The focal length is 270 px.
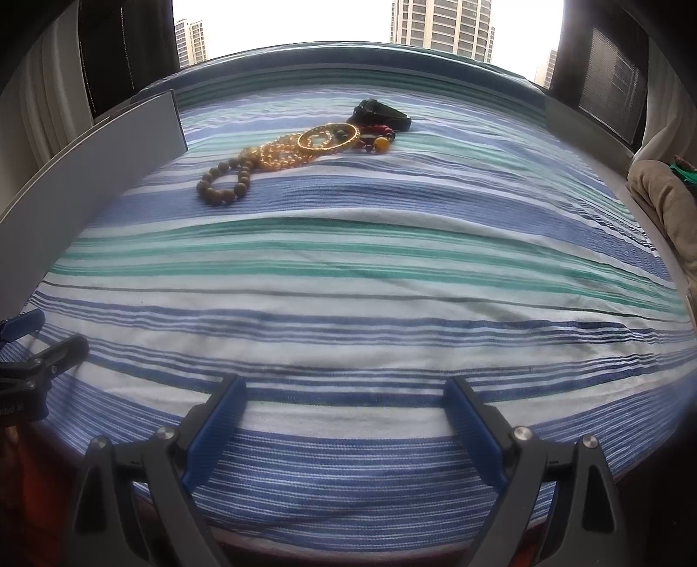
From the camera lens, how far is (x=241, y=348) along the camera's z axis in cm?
12.3

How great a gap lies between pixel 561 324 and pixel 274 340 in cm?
17.6

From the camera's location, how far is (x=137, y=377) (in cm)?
10.9

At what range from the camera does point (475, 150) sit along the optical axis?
274mm

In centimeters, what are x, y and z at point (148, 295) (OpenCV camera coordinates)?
(-12.9, -0.4, 14.1)

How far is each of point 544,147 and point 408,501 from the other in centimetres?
60.5

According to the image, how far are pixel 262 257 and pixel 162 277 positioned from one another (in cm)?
7.4

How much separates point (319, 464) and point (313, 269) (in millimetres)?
103

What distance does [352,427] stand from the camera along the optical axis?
10.3cm

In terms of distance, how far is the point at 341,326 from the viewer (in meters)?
0.132

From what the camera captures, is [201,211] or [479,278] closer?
[479,278]

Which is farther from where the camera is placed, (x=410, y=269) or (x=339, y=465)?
(x=410, y=269)

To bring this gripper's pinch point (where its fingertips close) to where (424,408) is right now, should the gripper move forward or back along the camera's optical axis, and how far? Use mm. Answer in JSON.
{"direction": "back", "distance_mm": 21}

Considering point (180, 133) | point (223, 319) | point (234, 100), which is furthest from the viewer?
point (234, 100)

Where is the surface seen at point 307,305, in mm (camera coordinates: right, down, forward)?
(-19, 2, 138)

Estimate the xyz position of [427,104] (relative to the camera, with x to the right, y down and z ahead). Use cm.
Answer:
(17.1, -40.8, 42.0)

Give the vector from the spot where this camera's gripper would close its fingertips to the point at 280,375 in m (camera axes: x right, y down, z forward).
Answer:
(-0.030, -0.003, -0.013)

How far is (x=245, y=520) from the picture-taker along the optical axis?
0.247 ft

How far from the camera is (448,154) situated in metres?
0.256

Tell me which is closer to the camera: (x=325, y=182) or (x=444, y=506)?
(x=444, y=506)

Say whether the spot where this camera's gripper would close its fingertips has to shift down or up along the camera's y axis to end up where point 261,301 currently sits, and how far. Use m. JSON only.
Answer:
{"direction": "up", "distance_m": 0.037}

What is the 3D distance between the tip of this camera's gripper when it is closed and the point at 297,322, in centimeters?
3.6

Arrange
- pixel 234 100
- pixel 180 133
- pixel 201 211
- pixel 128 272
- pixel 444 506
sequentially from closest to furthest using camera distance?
pixel 444 506, pixel 128 272, pixel 201 211, pixel 180 133, pixel 234 100

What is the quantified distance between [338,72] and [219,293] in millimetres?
644

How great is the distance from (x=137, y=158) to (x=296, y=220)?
259 millimetres

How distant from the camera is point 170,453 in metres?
0.058

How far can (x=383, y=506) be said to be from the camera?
8.3 centimetres
